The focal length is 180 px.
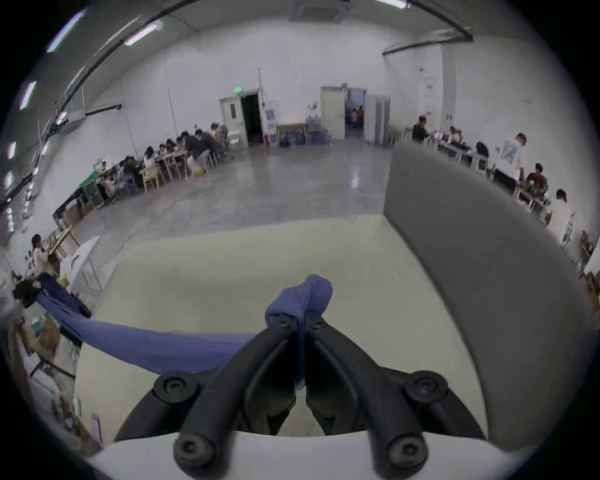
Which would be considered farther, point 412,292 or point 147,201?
point 147,201

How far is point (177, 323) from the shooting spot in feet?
1.907

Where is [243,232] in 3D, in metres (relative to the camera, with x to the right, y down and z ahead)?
(-0.340, -0.048, 1.032)

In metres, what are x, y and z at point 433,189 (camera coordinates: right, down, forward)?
(0.543, -0.205, 0.574)

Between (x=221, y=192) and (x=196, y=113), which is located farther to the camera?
(x=196, y=113)

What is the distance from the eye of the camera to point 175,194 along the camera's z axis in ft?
10.169

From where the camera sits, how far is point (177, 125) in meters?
4.761

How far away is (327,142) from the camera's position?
5.361 meters

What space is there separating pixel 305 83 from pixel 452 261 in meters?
6.882

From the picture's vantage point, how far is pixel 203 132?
3662mm

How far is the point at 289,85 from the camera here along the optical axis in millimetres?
4606

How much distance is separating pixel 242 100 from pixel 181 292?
6980 millimetres

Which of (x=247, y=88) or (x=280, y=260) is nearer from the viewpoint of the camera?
(x=280, y=260)

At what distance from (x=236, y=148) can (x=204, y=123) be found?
5.401 ft

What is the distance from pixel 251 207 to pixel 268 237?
1.460m

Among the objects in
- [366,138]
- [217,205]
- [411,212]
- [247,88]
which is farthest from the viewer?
[366,138]

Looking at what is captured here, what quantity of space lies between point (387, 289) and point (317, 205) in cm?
166.8

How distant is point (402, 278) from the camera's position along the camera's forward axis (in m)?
0.689

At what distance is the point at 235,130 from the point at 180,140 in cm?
211.9

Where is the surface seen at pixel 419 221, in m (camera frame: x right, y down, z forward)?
(0.556, -0.086, 0.703)

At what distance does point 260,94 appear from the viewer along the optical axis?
4695 mm

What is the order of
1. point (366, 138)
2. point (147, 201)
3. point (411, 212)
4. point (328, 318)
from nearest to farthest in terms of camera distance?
1. point (328, 318)
2. point (411, 212)
3. point (147, 201)
4. point (366, 138)

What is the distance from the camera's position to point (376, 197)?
7.607ft
